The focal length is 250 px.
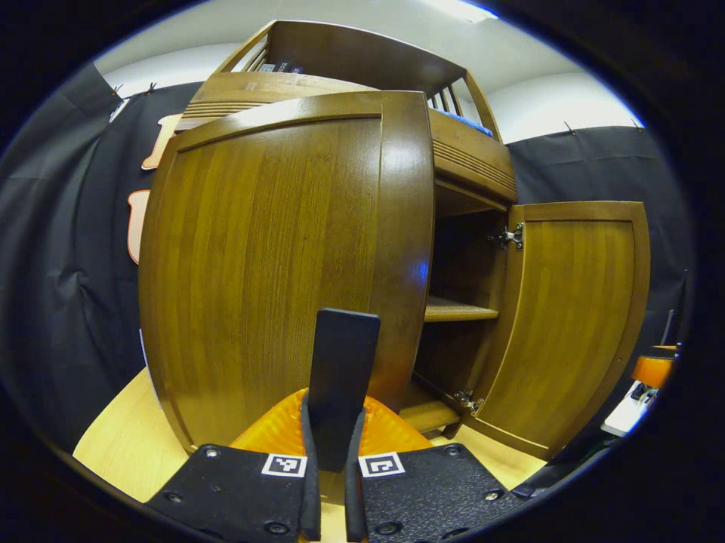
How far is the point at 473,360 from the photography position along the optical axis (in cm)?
42.4

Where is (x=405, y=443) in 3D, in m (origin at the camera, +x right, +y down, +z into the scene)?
(0.020, 0.077, 0.073)

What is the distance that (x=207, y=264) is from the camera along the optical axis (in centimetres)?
15.2

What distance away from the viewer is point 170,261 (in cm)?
15.9

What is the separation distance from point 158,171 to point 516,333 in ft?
1.817

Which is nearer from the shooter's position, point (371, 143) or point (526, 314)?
point (371, 143)

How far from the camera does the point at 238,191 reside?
0.485 feet

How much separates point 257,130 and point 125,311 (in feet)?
2.919

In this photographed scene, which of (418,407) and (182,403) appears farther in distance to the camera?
(418,407)

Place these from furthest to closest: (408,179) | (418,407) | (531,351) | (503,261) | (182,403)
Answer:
(418,407), (503,261), (531,351), (182,403), (408,179)

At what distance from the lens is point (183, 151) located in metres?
0.157

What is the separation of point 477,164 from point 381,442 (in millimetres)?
411

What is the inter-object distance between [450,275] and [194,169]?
51.7cm

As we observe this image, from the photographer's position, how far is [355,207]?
137 mm

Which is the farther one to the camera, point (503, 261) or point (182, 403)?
point (503, 261)

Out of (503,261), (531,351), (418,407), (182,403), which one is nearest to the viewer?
(182,403)

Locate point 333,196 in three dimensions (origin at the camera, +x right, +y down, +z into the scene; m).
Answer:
(-0.017, -0.052, 0.140)

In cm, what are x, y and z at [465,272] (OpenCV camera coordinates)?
(22.0, 0.2, 48.1)

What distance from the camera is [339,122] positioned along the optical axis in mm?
137

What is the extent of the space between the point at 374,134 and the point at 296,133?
5.6cm

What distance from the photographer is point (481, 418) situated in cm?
36.4

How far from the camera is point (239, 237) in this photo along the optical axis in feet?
0.486

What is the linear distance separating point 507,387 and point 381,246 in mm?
413
